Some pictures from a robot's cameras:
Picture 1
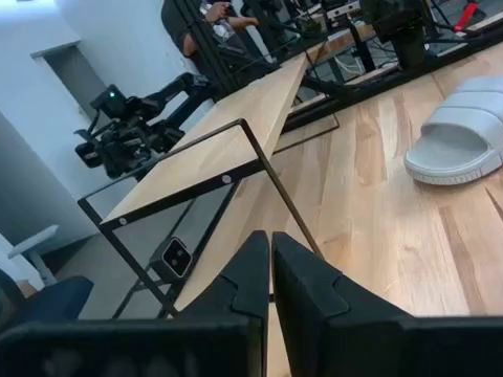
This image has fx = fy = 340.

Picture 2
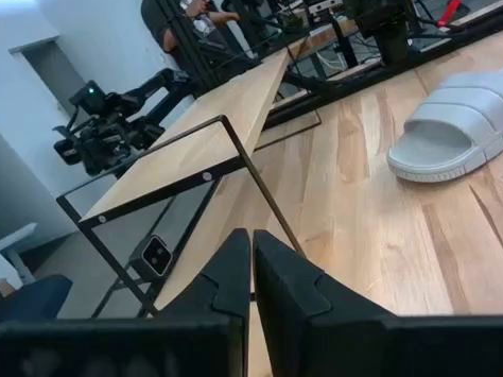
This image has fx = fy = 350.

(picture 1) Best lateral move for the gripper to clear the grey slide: left.
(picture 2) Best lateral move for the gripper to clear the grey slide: left.
